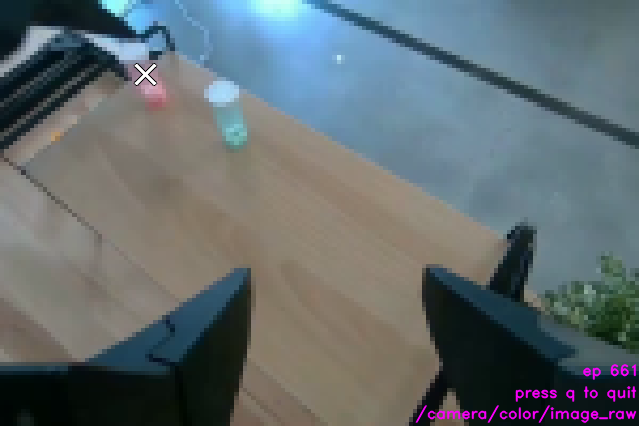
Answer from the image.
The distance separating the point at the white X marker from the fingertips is 338 mm.
